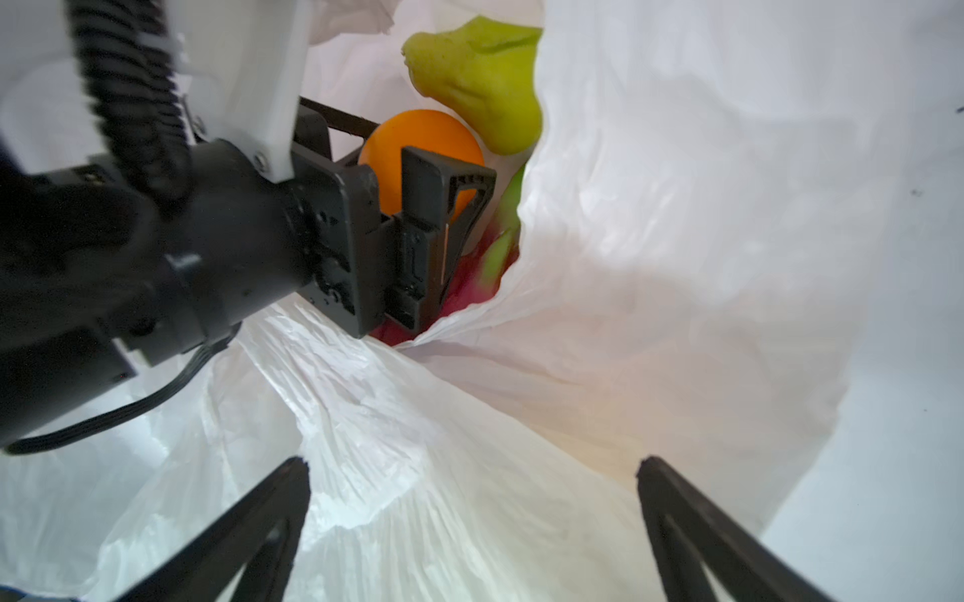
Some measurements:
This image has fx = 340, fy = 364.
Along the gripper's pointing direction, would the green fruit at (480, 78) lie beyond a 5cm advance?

yes

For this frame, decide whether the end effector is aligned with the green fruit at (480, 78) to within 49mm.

no

